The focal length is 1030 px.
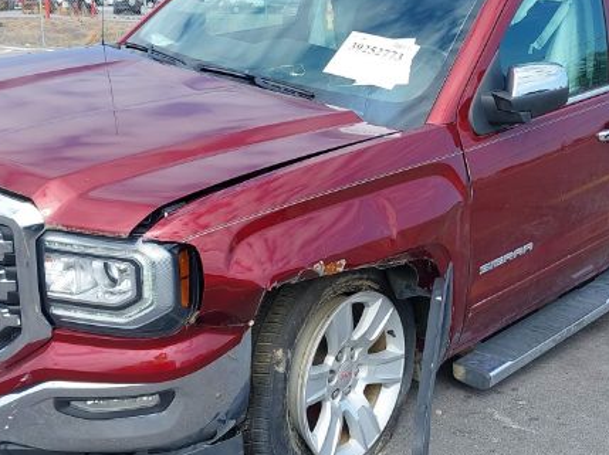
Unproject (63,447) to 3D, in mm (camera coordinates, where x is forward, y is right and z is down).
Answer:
(2881, -669, 610)

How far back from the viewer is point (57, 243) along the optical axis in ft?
9.08

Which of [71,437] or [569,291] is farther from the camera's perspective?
[569,291]

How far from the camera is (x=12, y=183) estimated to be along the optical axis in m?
2.84

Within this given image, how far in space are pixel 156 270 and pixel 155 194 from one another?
0.22 metres

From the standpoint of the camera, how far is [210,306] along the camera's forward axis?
284cm

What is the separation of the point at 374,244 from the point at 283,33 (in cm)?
131

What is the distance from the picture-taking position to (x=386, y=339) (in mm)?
3598

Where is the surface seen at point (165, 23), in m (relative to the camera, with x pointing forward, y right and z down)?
(4.65, -0.63, -0.92)

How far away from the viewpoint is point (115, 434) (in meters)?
2.85

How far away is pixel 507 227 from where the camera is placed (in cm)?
378

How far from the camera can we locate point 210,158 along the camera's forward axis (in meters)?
3.03

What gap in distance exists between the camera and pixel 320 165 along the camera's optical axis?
3.11 metres

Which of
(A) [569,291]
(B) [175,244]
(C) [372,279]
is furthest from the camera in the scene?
(A) [569,291]

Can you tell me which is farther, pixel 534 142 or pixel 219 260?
pixel 534 142

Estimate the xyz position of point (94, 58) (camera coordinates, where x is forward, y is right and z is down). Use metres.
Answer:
(4.33, -0.88, -0.71)

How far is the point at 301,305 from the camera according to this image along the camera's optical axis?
10.2 feet

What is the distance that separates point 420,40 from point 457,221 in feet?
2.42

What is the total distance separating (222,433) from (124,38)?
2.36 meters

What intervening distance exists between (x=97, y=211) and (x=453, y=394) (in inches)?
77.9

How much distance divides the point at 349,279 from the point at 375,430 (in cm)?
64

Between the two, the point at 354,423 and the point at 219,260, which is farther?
the point at 354,423

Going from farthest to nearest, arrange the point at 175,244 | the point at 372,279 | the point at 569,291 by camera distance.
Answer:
1. the point at 569,291
2. the point at 372,279
3. the point at 175,244
